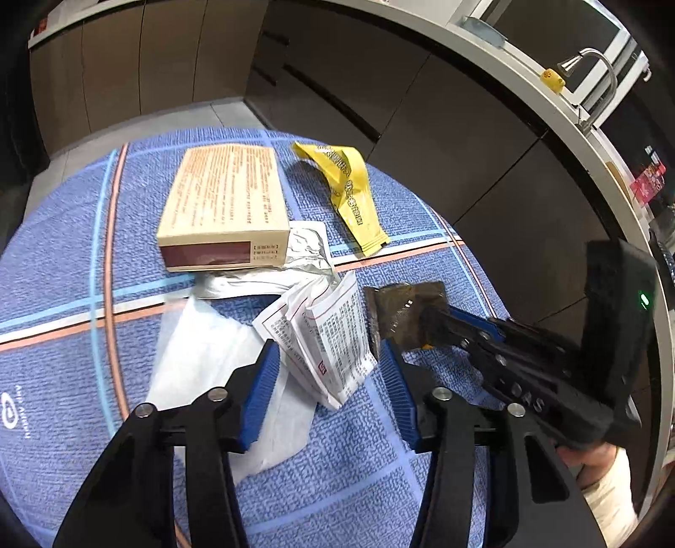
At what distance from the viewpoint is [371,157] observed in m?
0.740

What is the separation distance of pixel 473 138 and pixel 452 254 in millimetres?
421

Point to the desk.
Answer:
(63,262)

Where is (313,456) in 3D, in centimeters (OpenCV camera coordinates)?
(-1.0, 10.3, 12.9)

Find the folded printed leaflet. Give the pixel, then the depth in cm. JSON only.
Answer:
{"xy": [324, 337], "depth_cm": 11.4}

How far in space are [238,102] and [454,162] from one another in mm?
1366

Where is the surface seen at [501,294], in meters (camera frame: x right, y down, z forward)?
(0.438, 0.029, 0.562)

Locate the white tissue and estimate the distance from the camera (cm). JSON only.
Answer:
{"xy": [202, 354], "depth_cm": 12.7}

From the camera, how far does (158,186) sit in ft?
0.573

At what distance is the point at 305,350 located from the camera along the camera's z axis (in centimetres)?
12.2

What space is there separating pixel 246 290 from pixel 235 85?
1.582 meters

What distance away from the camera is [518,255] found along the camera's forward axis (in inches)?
19.27

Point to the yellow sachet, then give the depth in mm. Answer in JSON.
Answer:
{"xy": [350, 190], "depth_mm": 201}

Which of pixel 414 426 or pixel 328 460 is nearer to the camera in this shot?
pixel 414 426

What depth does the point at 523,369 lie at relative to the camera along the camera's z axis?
0.094 meters

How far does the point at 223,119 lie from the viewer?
1.109 metres

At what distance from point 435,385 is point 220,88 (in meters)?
1.655

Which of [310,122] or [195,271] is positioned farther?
[310,122]

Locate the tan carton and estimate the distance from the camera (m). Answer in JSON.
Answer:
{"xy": [223, 197], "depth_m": 0.138}

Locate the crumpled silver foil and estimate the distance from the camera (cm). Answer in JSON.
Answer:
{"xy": [303, 248], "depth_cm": 18.3}

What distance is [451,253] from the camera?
25.1 centimetres

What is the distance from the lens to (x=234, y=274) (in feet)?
0.489

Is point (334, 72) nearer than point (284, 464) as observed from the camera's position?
No
